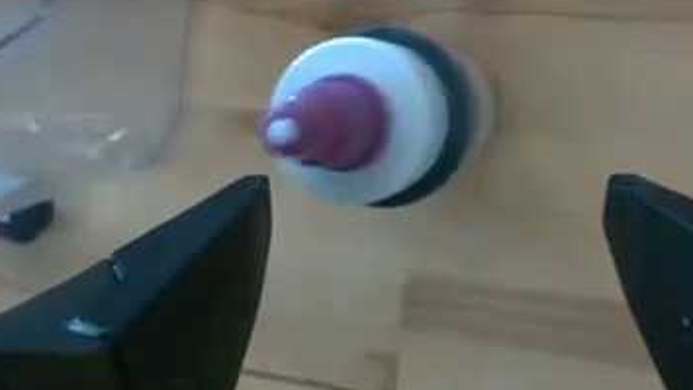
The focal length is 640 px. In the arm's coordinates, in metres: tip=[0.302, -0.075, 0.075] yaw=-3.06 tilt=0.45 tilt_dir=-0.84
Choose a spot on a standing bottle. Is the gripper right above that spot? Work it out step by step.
Standing bottle: pixel (367, 118)
Spot straight below the gripper: (510, 163)
Offset right in the image ≈ -0.021 m
Offset up in the image ≈ 0.016 m
Image right, in the arm's axes = (cos(yaw), sin(yaw)) = (cos(-3.06), sin(-3.06)) = (-0.997, -0.082)
Image up, in the arm's axes = (-sin(yaw), cos(yaw)) = (0.082, -0.997)
Move = offset right · image right + offset up · image up = -0.021 · (-0.997, -0.082) + 0.016 · (0.082, -0.997) = (0.022, -0.014) m
New position = tip + move = (0.302, -0.075) + (0.022, -0.014) = (0.324, -0.089) m
Length of the move = √(0.022² + (-0.014)²) = 0.026 m
Lined up (within 0.02 m)? 0.026 ≥ 0.02, so no
